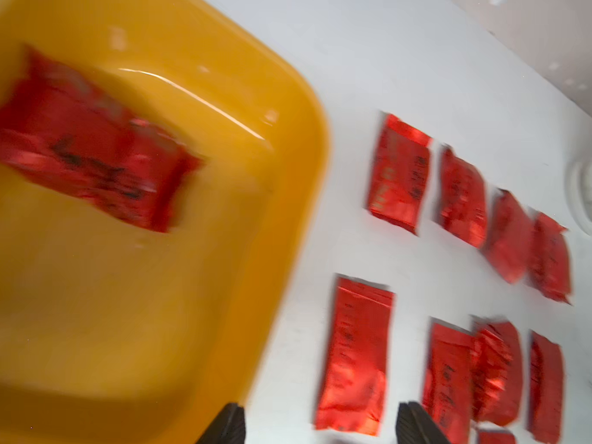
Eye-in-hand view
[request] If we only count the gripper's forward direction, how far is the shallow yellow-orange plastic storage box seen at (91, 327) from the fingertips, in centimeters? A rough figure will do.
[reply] It's 7 centimeters.
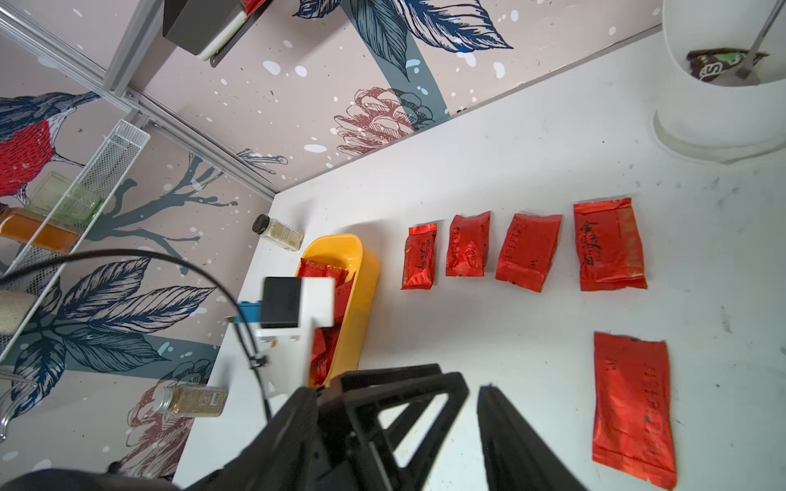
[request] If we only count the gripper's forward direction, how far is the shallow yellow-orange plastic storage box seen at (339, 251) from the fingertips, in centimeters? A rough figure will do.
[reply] It's 40 centimeters.
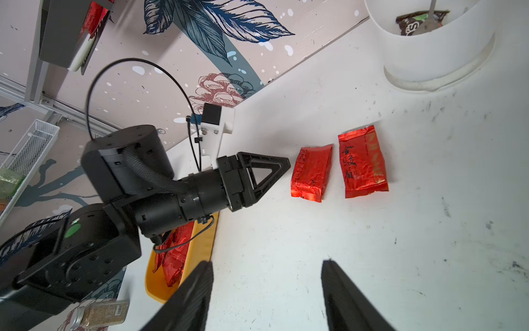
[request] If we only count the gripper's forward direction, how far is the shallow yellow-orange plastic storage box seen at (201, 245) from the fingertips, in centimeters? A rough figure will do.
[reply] It's 21 centimeters.
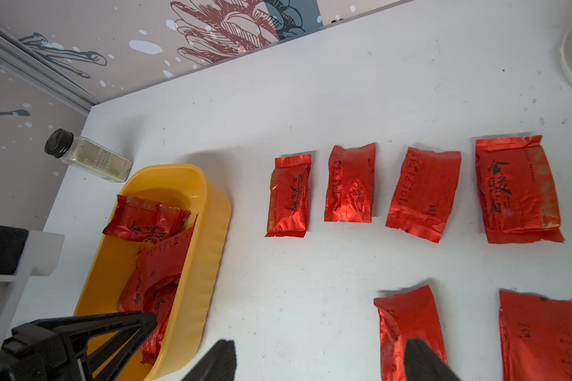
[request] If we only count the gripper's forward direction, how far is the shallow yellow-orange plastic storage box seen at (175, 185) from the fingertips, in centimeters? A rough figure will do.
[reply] It's 28 centimeters.
